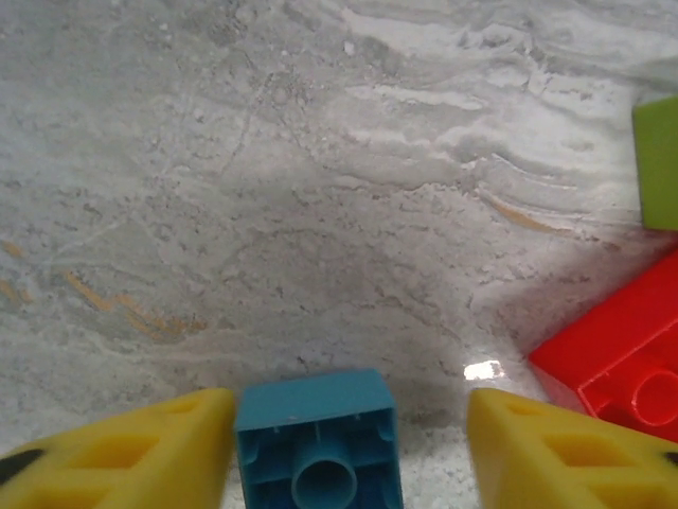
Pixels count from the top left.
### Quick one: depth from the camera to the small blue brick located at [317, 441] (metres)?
It's about 0.082 metres away.

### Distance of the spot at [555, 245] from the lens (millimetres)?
Depth: 107 millimetres.

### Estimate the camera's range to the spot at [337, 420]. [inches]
About 3.4 inches.

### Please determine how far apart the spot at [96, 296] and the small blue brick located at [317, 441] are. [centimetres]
Estimated: 6.0 centimetres.

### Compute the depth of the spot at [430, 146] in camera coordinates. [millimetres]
Maybe 100 millimetres.

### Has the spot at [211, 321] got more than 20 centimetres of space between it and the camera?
no

